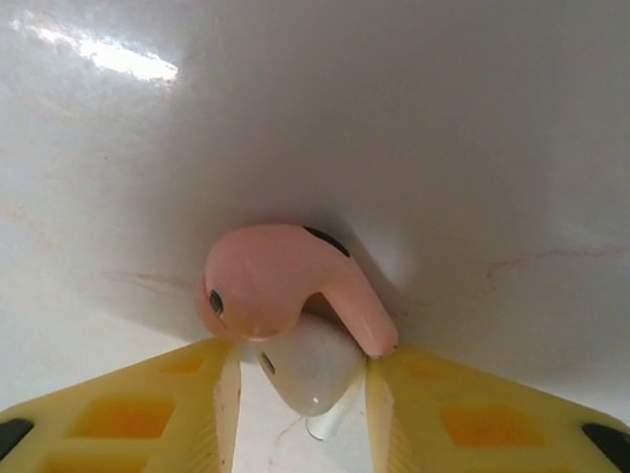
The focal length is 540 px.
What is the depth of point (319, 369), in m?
0.08
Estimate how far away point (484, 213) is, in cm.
7.1
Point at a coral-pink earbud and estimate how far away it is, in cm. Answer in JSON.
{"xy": [273, 281], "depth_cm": 7.1}
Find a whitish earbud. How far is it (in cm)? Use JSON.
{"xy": [306, 369], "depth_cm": 8.1}
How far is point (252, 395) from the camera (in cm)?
10.4
